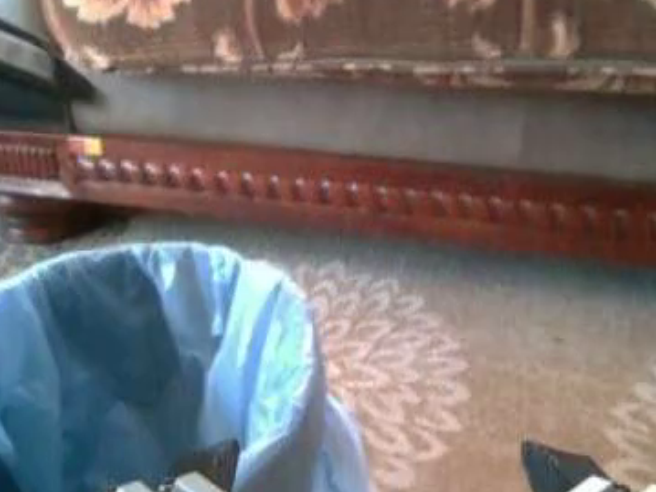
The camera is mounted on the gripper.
> How much extra depth does the spot at pixel [461, 266] have over the spot at pixel [159, 256]? (Unit: centimeters) Round it. Digits only.
54
> If you stretched a string from the spot at pixel [461, 266] straight to the spot at pixel [234, 121], how long would it be? (Unit: centimeters) Round it. Digits only.
39
> How far back from the lens is the spot at pixel [234, 121]? (Unit: centimeters) Round it. Digits only.
87
